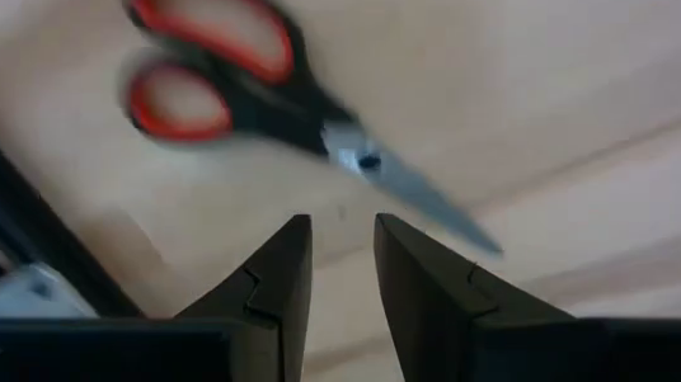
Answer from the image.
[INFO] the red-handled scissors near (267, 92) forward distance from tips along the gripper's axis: 80 mm.
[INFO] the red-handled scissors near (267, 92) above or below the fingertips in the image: Above.
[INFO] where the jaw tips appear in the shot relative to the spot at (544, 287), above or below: Above.
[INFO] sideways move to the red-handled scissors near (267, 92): Left: 28 mm.
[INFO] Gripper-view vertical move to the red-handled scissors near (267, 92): Up.
